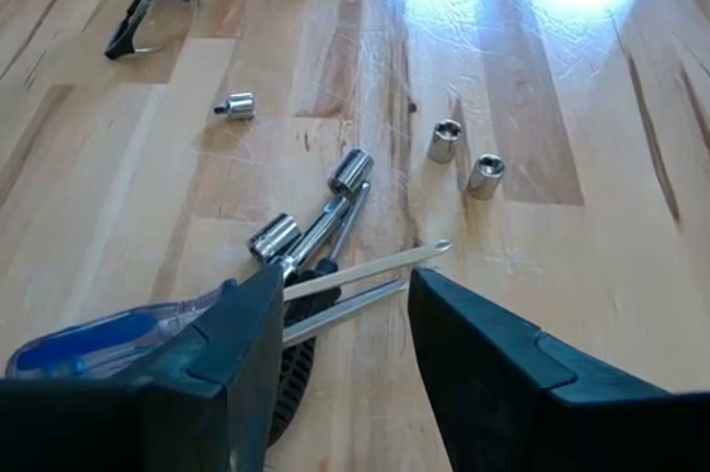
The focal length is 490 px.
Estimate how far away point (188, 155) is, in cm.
30.5
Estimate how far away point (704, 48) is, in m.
0.337
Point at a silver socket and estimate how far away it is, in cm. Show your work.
Pixel: (488, 166)
Opposite edges: (474, 197), (495, 155)
Apparent span = sqrt((495 - 474)^2 + (197 - 155)^2) = 47 px
Physical span ≈ 2.5 cm
Distance = focal length * physical span / apparent span = 490 * 2.5 / 47 = 26.1 cm
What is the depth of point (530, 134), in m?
0.301
